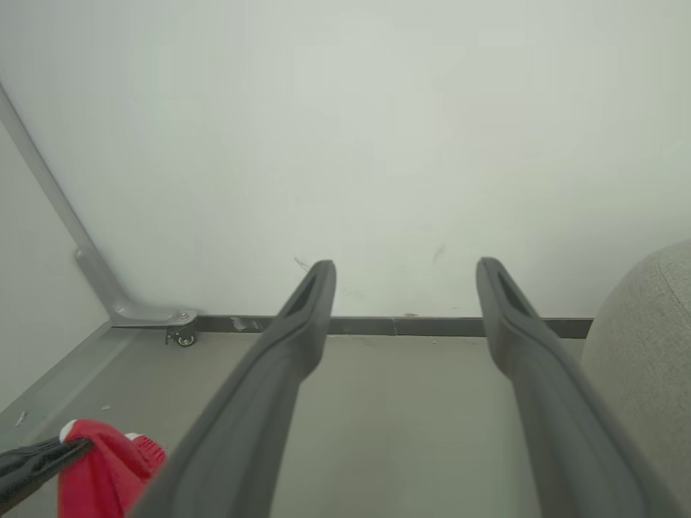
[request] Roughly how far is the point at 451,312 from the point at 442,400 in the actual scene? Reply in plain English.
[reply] Straight line: 173 millimetres.
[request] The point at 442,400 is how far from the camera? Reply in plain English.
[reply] About 600 millimetres from the camera.
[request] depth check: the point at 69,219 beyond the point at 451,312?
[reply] Yes
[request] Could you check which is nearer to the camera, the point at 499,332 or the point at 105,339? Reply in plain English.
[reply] The point at 499,332, I think.
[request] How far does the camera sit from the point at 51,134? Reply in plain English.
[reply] About 725 millimetres from the camera.
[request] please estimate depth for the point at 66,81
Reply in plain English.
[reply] Looks like 651 millimetres.
